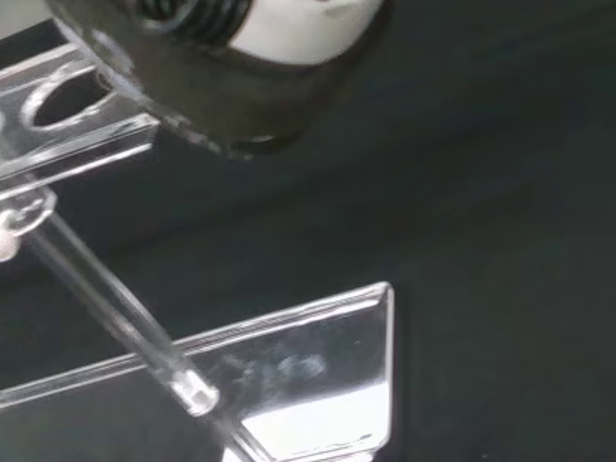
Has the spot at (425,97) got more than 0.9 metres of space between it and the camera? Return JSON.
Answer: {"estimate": false}
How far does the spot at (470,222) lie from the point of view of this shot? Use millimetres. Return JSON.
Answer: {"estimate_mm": 476}
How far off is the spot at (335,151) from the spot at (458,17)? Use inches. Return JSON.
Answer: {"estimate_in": 5.3}
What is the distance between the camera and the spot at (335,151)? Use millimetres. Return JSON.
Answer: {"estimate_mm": 578}
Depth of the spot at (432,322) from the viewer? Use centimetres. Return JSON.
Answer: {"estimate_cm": 44.0}
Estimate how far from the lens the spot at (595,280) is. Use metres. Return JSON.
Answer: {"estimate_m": 0.410}
